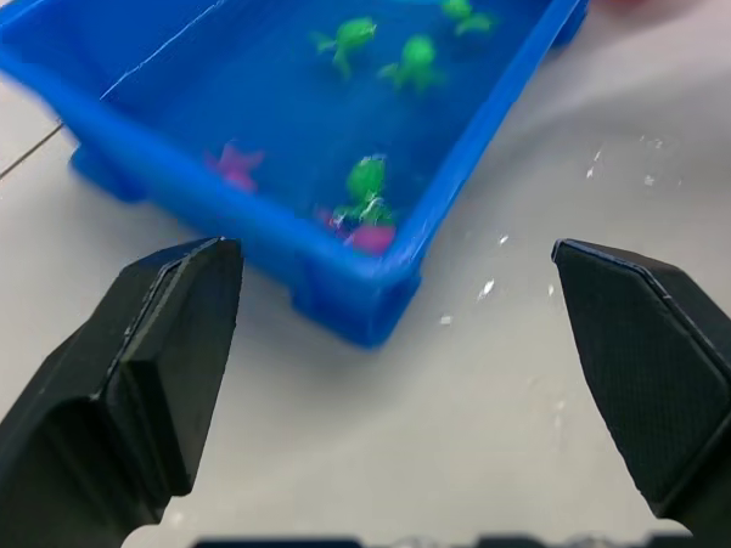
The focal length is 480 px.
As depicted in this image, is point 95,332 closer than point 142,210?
Yes

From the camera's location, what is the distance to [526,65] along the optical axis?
0.20 m

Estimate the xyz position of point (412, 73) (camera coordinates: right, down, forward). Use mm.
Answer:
(26, -111, 264)

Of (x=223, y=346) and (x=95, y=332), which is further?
(x=223, y=346)

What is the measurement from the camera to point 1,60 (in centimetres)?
18.0

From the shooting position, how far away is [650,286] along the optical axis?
2.76 inches

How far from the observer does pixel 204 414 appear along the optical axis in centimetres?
7.5

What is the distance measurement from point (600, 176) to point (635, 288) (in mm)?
230

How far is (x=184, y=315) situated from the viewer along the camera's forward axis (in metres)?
0.07

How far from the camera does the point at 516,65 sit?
0.654 ft

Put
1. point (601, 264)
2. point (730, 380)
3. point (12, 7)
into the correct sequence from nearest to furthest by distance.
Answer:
point (730, 380) → point (601, 264) → point (12, 7)

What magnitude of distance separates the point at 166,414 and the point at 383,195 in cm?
18.9

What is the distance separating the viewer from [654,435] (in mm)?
68

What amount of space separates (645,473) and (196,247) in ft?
0.26

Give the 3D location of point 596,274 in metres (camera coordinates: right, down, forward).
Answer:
(0.041, 0.000, 0.084)

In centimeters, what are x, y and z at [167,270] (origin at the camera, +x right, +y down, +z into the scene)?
(-3.0, -0.1, 7.2)

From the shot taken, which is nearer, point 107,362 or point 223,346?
point 107,362

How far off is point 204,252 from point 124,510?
0.04 meters

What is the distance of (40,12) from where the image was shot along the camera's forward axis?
207mm

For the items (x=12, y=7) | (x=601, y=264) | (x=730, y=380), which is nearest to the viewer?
(x=730, y=380)

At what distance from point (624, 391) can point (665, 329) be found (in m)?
0.01

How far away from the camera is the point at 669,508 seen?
0.07m

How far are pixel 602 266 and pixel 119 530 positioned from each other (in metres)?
0.08
